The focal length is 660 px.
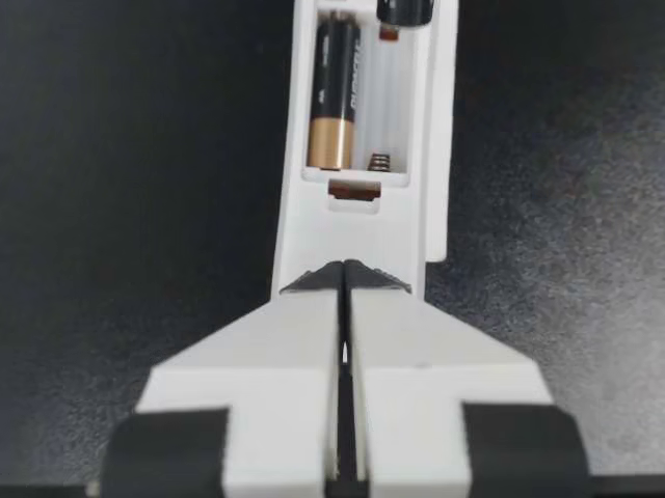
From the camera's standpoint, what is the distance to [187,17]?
22.8 cm

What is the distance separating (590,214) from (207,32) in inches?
5.63

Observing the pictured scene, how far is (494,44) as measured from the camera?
8.89 inches

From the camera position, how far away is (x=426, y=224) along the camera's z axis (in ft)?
0.708

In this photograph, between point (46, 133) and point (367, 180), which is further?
point (46, 133)

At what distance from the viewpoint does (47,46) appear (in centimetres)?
22.6

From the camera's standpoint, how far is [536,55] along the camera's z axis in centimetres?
22.5

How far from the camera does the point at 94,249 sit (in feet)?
0.716

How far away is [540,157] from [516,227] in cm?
2.5

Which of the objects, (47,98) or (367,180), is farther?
(47,98)

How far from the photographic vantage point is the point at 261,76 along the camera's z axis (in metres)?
0.225

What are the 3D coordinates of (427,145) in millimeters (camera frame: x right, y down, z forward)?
(23, -30, 202)

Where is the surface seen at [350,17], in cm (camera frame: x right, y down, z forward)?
(-0.1, -7.1, 20.6)

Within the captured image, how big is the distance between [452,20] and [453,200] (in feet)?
0.204

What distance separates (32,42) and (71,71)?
0.017 m

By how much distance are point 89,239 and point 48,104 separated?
0.049 meters

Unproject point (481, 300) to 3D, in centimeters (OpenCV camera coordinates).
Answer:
(4.2, 1.8, 21.5)

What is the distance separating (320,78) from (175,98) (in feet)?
0.189

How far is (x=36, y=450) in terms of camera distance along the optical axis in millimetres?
211

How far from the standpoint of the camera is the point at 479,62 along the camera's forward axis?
22.5 cm
